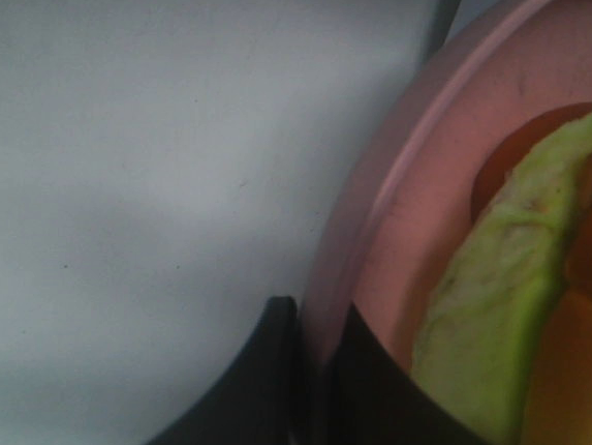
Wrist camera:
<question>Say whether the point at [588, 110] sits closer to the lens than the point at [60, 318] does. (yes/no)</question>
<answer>yes</answer>
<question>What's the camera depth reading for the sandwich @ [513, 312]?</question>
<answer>The estimated depth of the sandwich @ [513, 312] from the camera is 12.1 centimeters.</answer>
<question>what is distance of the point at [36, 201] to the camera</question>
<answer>The depth of the point at [36, 201] is 18.9 centimeters.</answer>
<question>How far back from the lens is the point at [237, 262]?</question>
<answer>Relative to the camera, the point at [237, 262] sits at a depth of 22.5 centimeters.</answer>
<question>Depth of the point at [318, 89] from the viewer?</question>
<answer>The distance from the camera to the point at [318, 89] is 22.1 centimeters.</answer>
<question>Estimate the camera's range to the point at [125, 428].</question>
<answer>In camera coordinates, the point at [125, 428] has a depth of 22.3 centimeters.</answer>
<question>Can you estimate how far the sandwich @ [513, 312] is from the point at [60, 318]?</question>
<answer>The vector from the point at [60, 318] to the sandwich @ [513, 312] has a length of 16.3 centimeters.</answer>
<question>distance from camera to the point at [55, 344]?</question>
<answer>The range from the camera to the point at [55, 344] is 20.4 centimeters.</answer>
